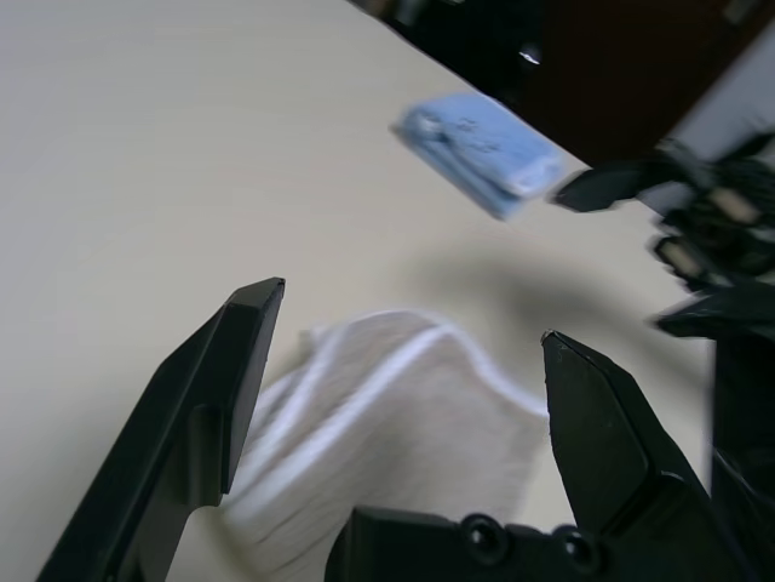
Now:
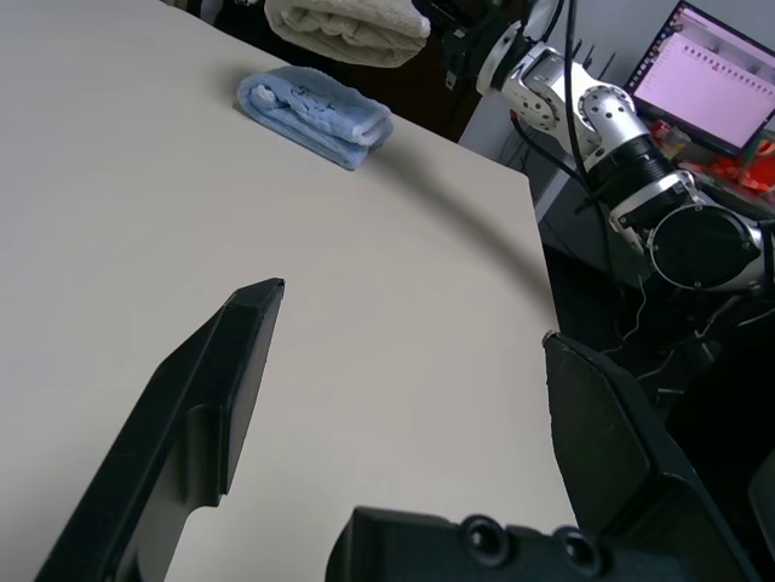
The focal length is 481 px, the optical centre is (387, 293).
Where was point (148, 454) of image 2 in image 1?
on the gripper
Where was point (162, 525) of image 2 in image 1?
on the gripper
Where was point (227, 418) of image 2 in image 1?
on the gripper
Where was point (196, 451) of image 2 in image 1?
on the gripper
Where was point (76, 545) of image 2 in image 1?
on the gripper
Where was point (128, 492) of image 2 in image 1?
on the gripper
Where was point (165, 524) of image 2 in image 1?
on the gripper
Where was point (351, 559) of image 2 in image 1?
on the gripper
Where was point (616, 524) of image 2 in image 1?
on the gripper
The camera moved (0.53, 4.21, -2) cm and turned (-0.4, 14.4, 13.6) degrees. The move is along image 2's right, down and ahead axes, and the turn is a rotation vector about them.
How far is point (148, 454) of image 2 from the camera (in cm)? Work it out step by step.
Match in image 1: it moves with the camera, so can't triangulate
Depth ~ 7.0 cm
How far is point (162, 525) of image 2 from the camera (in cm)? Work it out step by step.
Match in image 1: it moves with the camera, so can't triangulate
Depth ~ 7.3 cm
